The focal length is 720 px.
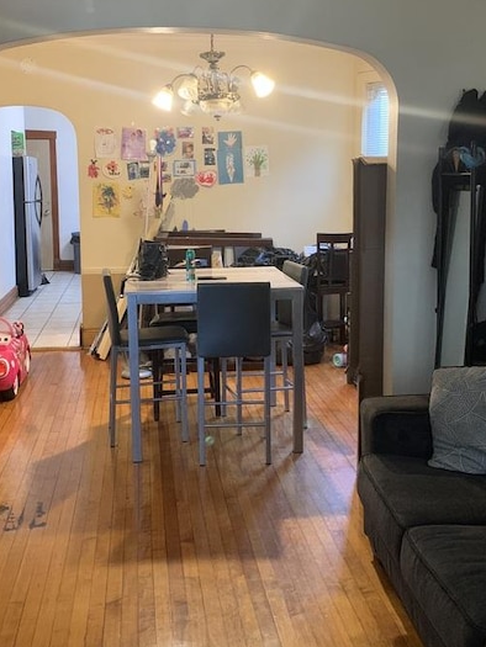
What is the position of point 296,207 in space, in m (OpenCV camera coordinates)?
(0.51, -1.10, 6.73)

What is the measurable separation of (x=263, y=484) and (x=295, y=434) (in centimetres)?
48

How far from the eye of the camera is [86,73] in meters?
6.12

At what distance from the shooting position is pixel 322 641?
8.16ft

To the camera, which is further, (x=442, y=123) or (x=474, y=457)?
(x=442, y=123)

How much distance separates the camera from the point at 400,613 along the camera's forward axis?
104 inches

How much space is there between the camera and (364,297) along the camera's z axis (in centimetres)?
479

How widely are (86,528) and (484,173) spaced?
2.32 m

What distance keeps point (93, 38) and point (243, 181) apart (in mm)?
1843

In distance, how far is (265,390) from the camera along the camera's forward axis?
13.0 feet

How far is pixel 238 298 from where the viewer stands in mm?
3736

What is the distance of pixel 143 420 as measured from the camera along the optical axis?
15.1 ft

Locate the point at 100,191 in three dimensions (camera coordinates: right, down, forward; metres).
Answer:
(-1.28, -1.18, 6.32)

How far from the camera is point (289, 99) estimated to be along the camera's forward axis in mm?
6529

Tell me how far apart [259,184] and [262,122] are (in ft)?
1.88

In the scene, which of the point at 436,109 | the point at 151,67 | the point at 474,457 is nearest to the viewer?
the point at 474,457

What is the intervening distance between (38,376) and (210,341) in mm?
2317

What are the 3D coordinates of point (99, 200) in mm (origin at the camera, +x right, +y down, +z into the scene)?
(-1291, -1109, 6336)

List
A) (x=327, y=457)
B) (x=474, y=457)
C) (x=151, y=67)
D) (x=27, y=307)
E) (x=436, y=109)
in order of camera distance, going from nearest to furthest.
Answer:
1. (x=474, y=457)
2. (x=436, y=109)
3. (x=327, y=457)
4. (x=151, y=67)
5. (x=27, y=307)

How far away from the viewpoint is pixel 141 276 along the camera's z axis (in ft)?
13.8

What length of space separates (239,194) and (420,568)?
4848mm

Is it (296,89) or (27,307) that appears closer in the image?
(296,89)

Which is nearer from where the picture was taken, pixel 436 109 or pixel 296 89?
pixel 436 109
